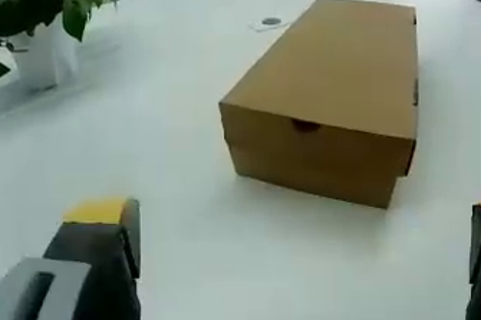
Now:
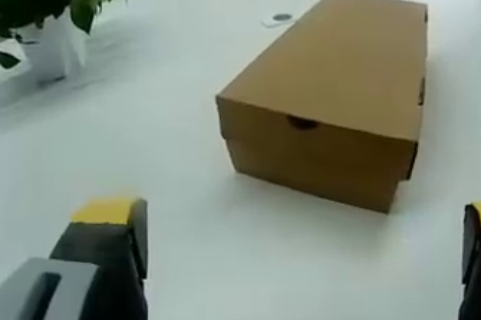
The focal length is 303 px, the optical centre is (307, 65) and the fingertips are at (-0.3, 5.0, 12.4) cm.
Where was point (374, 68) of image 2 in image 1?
[369, 71]
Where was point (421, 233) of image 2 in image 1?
[420, 228]
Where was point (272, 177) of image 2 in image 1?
[273, 178]
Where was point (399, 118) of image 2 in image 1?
[397, 118]
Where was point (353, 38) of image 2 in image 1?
[348, 41]
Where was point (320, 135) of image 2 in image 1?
[322, 137]
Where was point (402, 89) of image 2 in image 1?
[397, 91]
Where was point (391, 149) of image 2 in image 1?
[390, 148]
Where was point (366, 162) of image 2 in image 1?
[365, 162]
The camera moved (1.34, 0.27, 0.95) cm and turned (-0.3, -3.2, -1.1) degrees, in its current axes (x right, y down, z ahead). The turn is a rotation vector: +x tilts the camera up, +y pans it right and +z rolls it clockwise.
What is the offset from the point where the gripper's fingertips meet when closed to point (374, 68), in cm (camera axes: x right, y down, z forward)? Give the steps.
In image 1: (369, 71)
Lens distortion: small
Corrected for the turn = (369, 71) rotated by (0.3, 3.2, 1.1) degrees = (387, 71)
Disparity in x = 387 - 374 = 13 px
Pixels from centre = 387 - 307 = 80 px
Depth = (focal length * move right - pixels from centre * move ahead) / disparity = (303 * 1.34 - 80 * 0.95) / 13 = (406.02 - 76) / 13 = 330.02 / 13 = 25.4 cm
Right of the camera = (x - centre x) * depth / focal length = (374 - 307) * 25.4 / 303 = 5.6 cm
Down from the camera = (y - centre y) * depth / focal length = (68 - 65) * 25.4 / 303 = 0.3 cm
From the fingertips = (right, down, depth) - fingertips = (5.6, 0.3, 25.4) - (-0.3, 5.0, 12.4) = (5.9, -4.7, 13.0) cm
If I closed now, would that point be between the fingertips? no
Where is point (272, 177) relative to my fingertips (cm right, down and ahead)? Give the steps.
In image 1: (273, 178)
Lens distortion: small
Corrected for the turn = (273, 178) rotated by (0.3, 3.2, 1.1) degrees = (288, 175)
Disparity in x = 288 - 272 = 16 px
Pixels from centre = 288 - 307 = -19 px
Depth = (focal length * move right - pixels from centre * move ahead) / disparity = (303 * 1.34 - (-19) * 0.95) / 16 = (406.02 - (-18.05)) / 16 = 424.07 / 16 = 26.5 cm
Right of the camera: about -3.3 cm
Down from the camera: about 10.3 cm
From the fingertips = (right, down, depth) - fingertips = (-3.3, 10.3, 26.5) - (-0.3, 5.0, 12.4) = (-3.0, 5.3, 14.1) cm
If I closed now, would that point be between the fingertips? no
